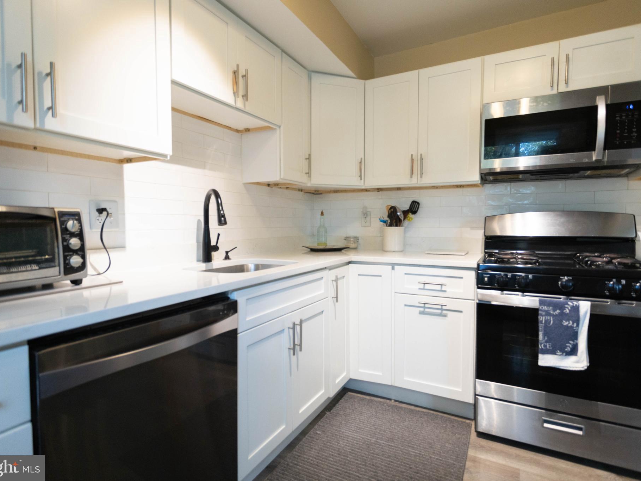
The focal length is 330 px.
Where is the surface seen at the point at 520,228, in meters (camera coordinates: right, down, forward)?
(1.37, -0.08, 2.23)

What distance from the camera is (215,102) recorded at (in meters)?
1.66

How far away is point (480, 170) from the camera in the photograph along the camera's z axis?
2.15 metres

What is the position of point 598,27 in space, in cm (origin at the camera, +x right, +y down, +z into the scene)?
(187, -143, 218)

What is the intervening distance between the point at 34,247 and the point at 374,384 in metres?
2.03

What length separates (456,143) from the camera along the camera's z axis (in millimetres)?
2253

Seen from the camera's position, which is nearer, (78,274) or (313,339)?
(78,274)

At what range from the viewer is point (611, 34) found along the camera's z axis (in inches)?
72.7

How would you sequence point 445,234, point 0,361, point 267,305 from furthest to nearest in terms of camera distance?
point 445,234 → point 267,305 → point 0,361

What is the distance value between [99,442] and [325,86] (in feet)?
7.90

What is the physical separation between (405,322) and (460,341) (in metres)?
0.34

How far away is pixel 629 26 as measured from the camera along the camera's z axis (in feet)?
5.97

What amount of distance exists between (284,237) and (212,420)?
1.61 metres

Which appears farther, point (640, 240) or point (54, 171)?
point (640, 240)

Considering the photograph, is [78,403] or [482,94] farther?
[482,94]

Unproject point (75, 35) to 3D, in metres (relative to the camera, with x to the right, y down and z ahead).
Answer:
(-0.79, -0.66, 1.08)

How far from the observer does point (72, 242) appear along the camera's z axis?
1.13 m

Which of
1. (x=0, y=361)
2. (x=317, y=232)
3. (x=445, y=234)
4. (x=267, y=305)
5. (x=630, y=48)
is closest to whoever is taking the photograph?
(x=0, y=361)

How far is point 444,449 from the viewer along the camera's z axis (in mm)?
1733

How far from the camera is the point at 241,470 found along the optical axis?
1.33 meters

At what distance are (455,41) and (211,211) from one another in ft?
7.68

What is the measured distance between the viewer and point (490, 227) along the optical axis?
7.65ft

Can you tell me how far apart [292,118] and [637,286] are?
2.09m
